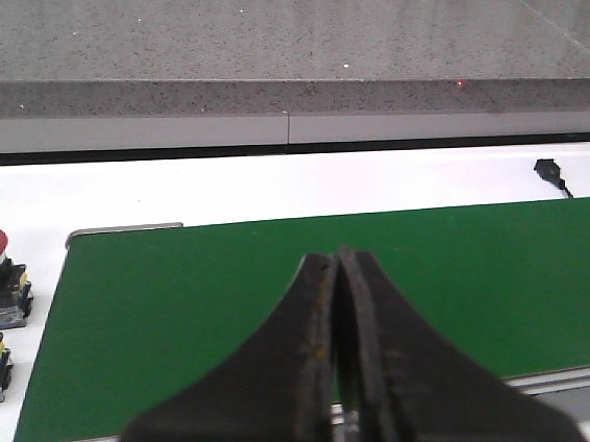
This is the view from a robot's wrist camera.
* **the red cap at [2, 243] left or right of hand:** Left
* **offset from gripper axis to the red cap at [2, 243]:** Left by 22.4 cm and down by 9.9 cm
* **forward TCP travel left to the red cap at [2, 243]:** 22.1 cm
